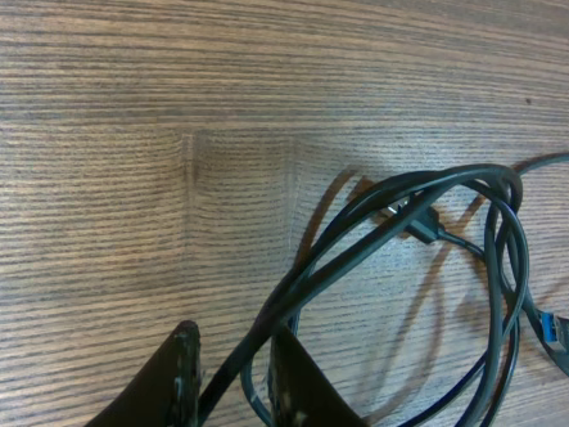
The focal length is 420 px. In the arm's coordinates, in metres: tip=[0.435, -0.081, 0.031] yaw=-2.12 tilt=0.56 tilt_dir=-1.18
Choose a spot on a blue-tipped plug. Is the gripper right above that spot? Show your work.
Blue-tipped plug: pixel (554, 333)
Where the gripper would land: (190, 298)
Offset right in the picture ≈ 0.178 m
Offset up in the picture ≈ -0.032 m
Picture right, in the arm's axes = (cos(yaw), sin(yaw)) = (cos(-2.12), sin(-2.12)) = (-0.522, -0.853)
Picture up, in the arm's axes = (-sin(yaw), cos(yaw)) = (0.853, -0.522)
Move = offset right × picture right + offset up × picture up = 0.178 × (-0.522, -0.853) + (-0.032) × (0.853, -0.522) = (-0.120, -0.135) m
Goal = tip + move = (0.435, -0.081) + (-0.120, -0.135) = (0.315, -0.216) m
Length of the move = √((-0.120)² + (-0.135)²) = 0.181 m
Lined up (within 0.02 m)? 0.181 ≥ 0.02, so no
